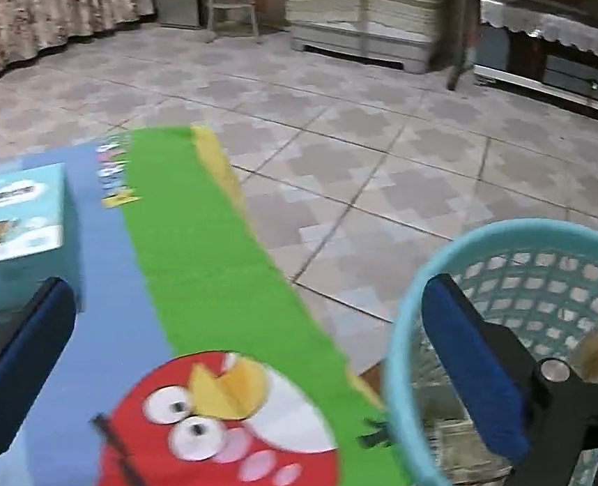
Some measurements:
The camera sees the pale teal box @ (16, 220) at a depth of 241 millimeters.
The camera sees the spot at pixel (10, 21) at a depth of 1768 millimeters.
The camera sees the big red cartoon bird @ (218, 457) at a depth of 191 millimeters.
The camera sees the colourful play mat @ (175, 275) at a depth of 278 millimeters.
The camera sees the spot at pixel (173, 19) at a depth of 2458 millimeters.
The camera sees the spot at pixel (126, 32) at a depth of 2410 millimeters.
